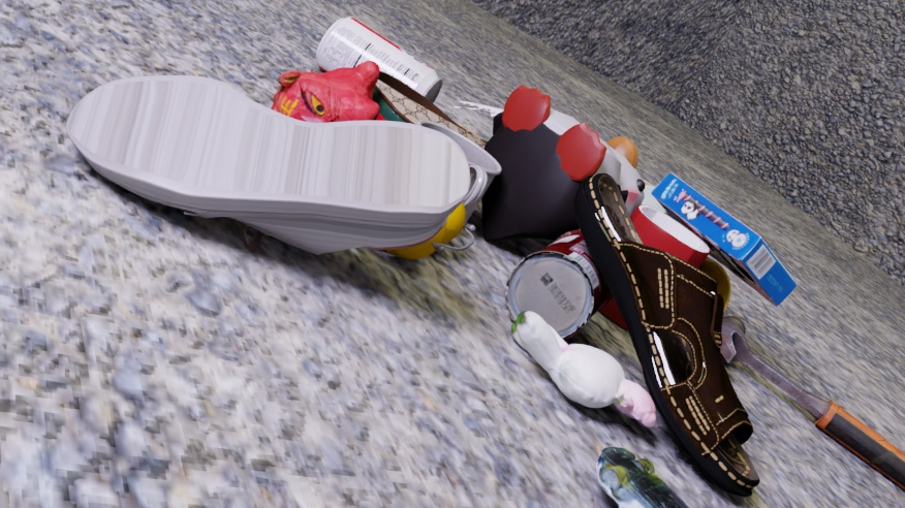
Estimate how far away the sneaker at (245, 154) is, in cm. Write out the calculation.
Edges: (72, 108), (472, 197)
Real size across the view ≈ 25.9 cm
Apparent size = √((472 - 72)² + (197 - 108)²) = 410 px
Focal length ≈ 950 px
Depth = focal length · real size / apparent size = 950 · 25.9 / 410 = 60.0 cm
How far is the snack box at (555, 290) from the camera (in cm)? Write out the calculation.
Edges: (510, 314), (593, 264)
Real size across the view ≈ 7.8 cm
Apparent size = √((593 - 510)² + (314 - 264)²) = 97 px
Depth = focal length · real size / apparent size = 950 · 7.8 / 97 = 76.4 cm
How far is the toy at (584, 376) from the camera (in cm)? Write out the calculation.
Edges: (512, 333), (656, 414)
Real size across the view ≈ 11.5 cm
Apparent size = √((656 - 512)² + (414 - 333)²) = 165 px
Depth = focal length · real size / apparent size = 950 · 11.5 / 165 = 66.2 cm
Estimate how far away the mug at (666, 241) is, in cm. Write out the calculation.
Edges: (680, 223), (609, 318)
Real size across the view ≈ 11.5 cm
Apparent size = √((680 - 609)² + (318 - 223)²) = 119 px
Depth = focal length · real size / apparent size = 950 · 11.5 / 119 = 91.8 cm
